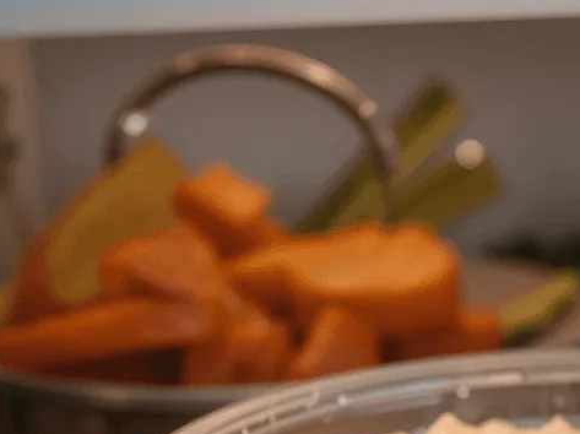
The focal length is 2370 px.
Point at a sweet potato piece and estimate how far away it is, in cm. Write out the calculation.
Pixel: (359, 277)
Endpoints: (229, 270), (460, 285)
Size in the image = sqrt((460 - 229)^2 + (285 - 270)^2) = 231 px
True size ≈ 7.4 cm
Distance = focal length * true size / size in the image = 2370 * 7.4 / 231 = 75.9 cm
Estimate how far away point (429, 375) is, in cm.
71.1
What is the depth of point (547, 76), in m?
1.02
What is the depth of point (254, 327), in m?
0.74
